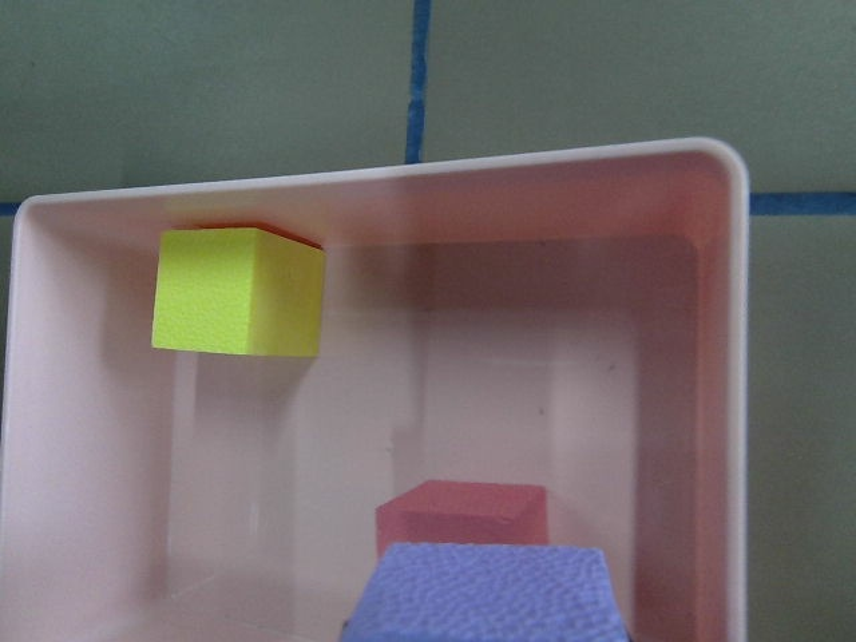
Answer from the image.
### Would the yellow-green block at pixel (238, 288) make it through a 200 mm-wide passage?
Yes.

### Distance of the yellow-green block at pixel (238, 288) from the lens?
Close to 29.9 cm.

